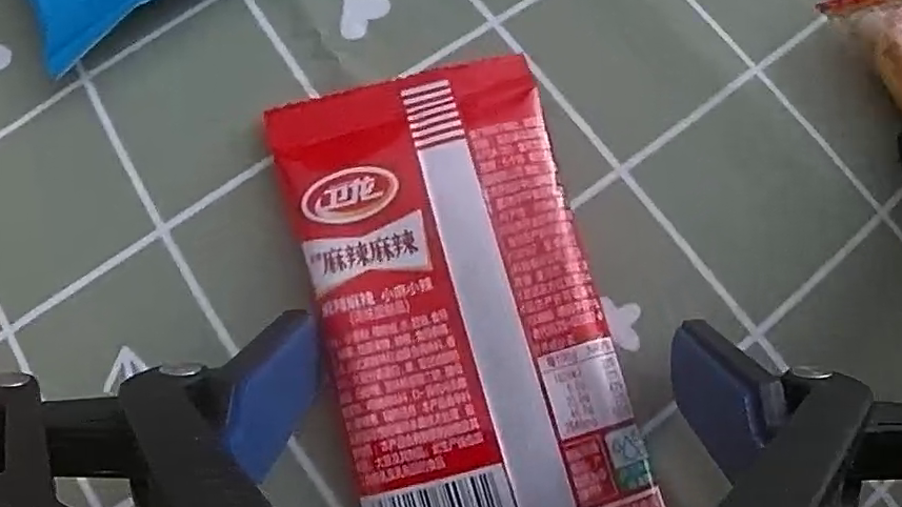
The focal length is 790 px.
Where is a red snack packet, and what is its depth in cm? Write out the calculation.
Pixel: (464, 325)
Edges: (333, 370), (599, 301)
Span in the image = √((599 - 333)² + (370 - 301)²) = 275 px
Real span ≈ 5.6 cm
Distance = focal length × real span / span in the image = 790 × 5.6 / 275 = 16.1 cm
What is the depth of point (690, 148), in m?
0.188
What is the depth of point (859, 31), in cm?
20.3
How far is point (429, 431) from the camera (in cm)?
14.6
